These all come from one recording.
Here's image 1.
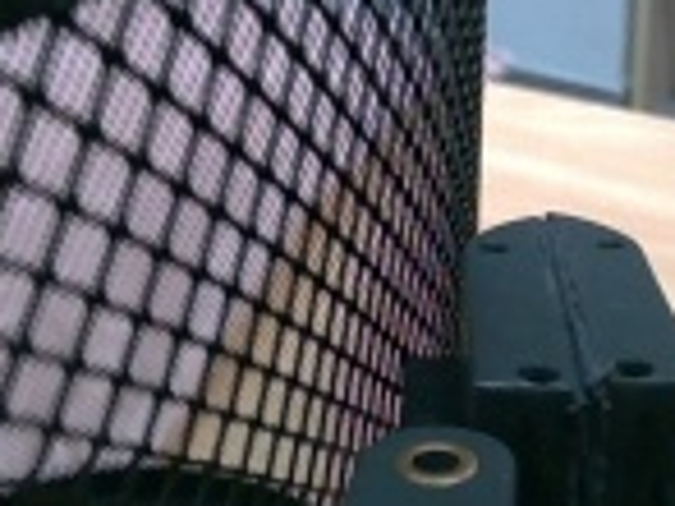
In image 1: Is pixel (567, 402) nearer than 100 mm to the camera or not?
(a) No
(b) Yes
(b) Yes
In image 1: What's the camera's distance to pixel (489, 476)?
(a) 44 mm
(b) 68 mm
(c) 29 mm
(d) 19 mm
(b) 68 mm
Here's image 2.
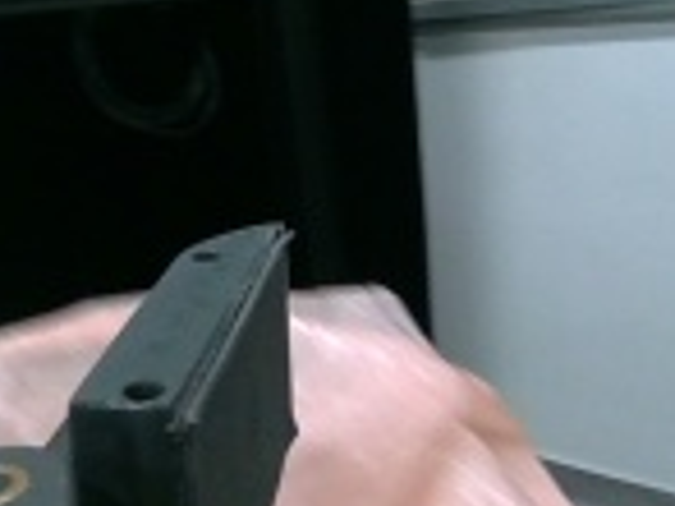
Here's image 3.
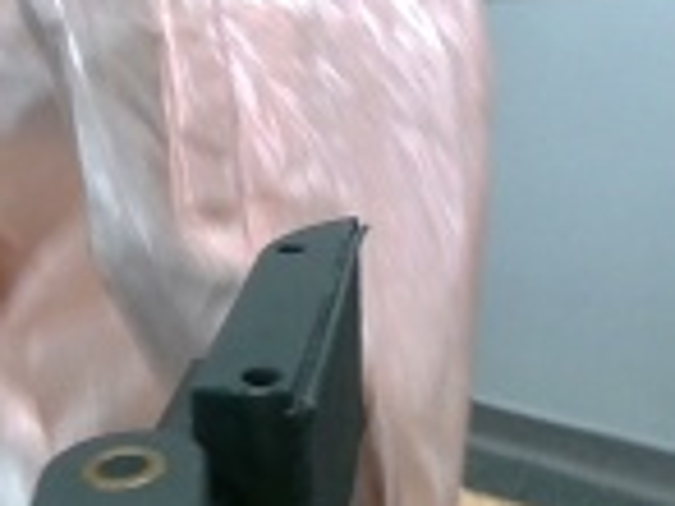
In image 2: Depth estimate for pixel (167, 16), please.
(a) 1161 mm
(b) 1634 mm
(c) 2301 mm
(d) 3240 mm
(b) 1634 mm
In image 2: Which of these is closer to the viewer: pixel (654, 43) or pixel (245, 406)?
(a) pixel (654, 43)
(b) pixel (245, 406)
(b) pixel (245, 406)
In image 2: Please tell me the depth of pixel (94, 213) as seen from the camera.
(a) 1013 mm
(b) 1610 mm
(b) 1610 mm
